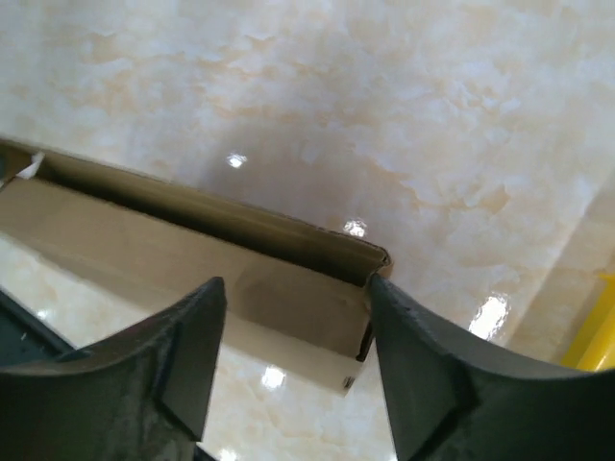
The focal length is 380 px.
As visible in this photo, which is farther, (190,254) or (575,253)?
(575,253)

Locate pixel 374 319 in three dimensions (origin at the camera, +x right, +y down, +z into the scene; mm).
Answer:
(25, 33, 143)

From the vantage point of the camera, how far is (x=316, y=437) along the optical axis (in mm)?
279

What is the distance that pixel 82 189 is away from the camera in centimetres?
19.4

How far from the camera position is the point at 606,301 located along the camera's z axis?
0.225m

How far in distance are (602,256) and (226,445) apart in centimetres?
30.1

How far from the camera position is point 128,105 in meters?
0.325

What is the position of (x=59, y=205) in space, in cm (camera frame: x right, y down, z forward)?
(-12.0, -1.4, 18.1)

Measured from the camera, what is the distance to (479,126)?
25.9 centimetres

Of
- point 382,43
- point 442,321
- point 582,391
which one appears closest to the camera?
point 582,391

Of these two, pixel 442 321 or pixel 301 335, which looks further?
pixel 301 335

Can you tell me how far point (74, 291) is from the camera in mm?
332

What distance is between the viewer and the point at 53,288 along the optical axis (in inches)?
13.30

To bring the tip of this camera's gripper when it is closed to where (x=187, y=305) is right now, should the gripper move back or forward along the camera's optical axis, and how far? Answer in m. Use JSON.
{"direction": "back", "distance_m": 0.041}

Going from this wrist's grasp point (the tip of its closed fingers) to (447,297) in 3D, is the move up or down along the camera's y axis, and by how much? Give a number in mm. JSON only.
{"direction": "down", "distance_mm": 24}

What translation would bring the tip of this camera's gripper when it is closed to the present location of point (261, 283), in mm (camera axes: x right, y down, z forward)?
(-15, 1, 9)

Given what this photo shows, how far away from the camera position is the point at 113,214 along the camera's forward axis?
176 mm

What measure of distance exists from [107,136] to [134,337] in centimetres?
30.0

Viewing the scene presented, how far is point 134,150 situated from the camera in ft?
1.057

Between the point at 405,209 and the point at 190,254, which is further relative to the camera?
the point at 405,209

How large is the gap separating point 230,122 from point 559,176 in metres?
0.242

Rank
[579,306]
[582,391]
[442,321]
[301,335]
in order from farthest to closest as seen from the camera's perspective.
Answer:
[579,306]
[301,335]
[442,321]
[582,391]

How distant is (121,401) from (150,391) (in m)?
0.013

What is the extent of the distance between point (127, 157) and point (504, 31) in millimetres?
309

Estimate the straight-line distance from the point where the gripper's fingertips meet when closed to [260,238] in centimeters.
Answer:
3.2

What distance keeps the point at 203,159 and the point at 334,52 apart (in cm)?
13.3

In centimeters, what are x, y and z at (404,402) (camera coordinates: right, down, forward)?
(2.7, 4.7, 10.3)
